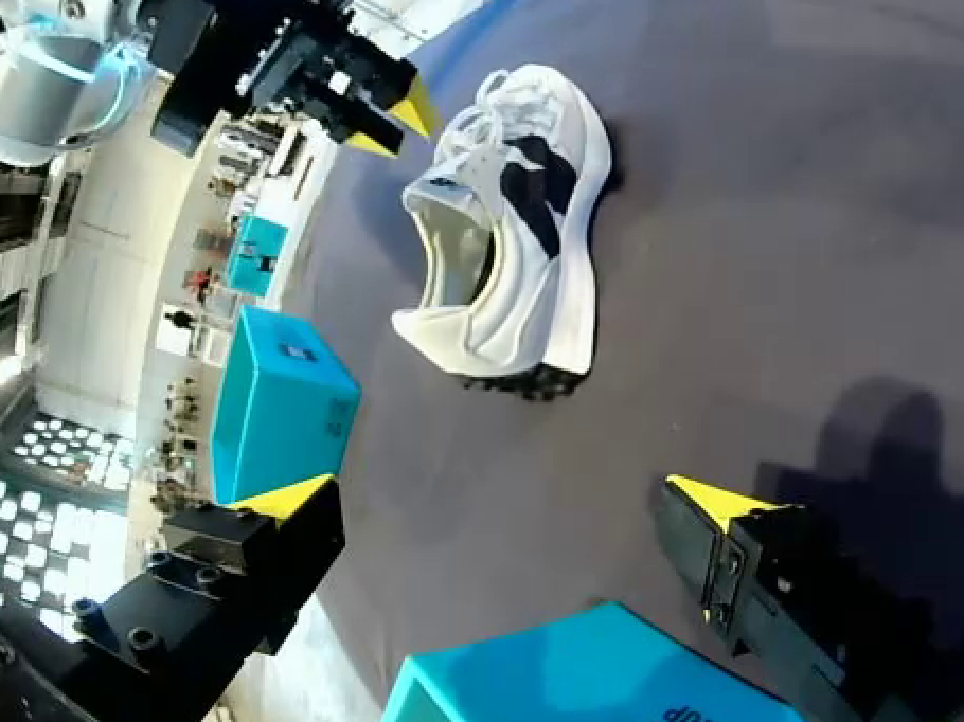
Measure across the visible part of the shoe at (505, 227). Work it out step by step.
Real size ≈ 12.3 cm
Opposite edges: (413, 219), (586, 235)
Size in pixels = sqrt((586 - 413)^2 + (235 - 219)^2) = 174 px
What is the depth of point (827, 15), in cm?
19.8
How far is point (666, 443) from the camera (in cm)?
23.7
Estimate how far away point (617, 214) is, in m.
0.311
